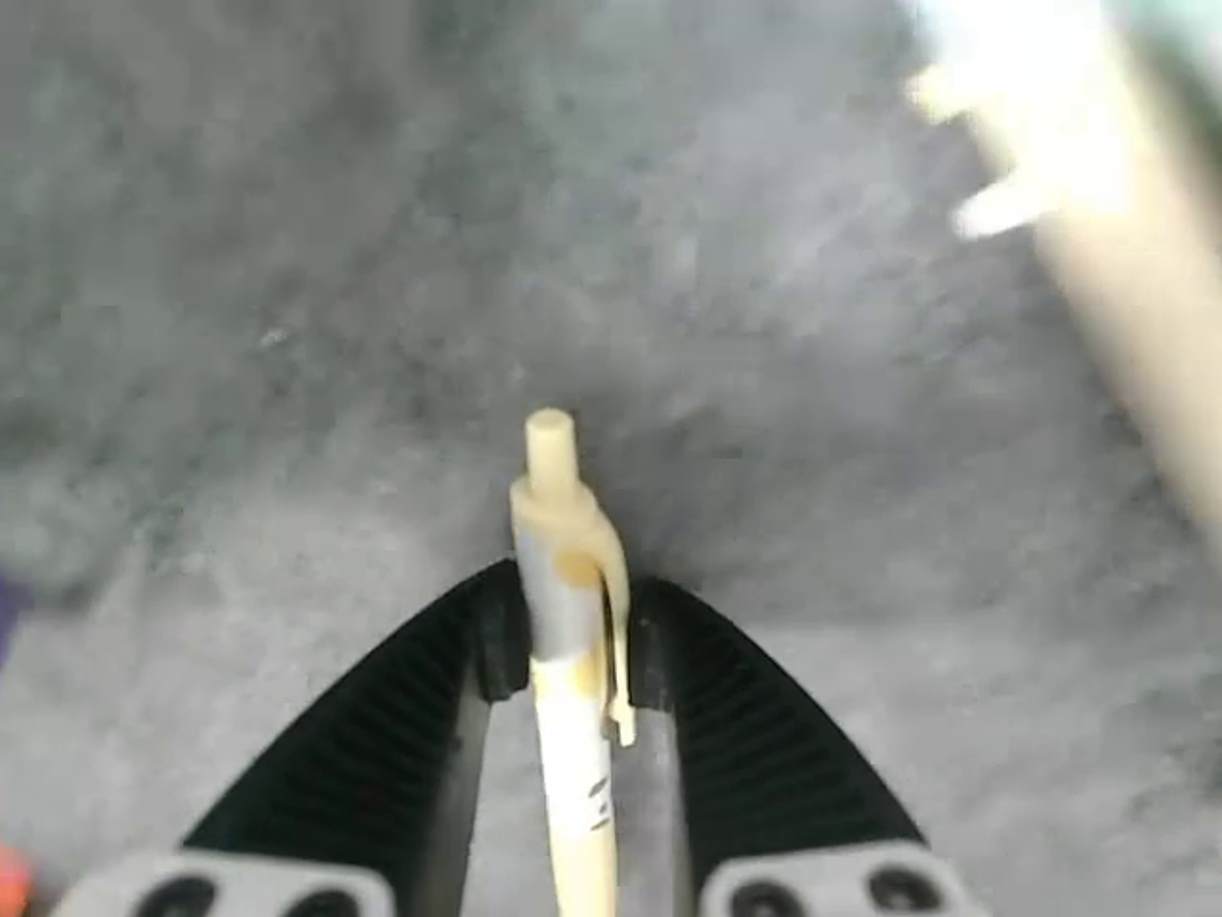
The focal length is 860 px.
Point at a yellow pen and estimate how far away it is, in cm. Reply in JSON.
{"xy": [569, 554], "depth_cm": 11.0}
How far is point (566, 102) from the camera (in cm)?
8.3
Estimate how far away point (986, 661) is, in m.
0.120
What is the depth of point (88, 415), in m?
0.113
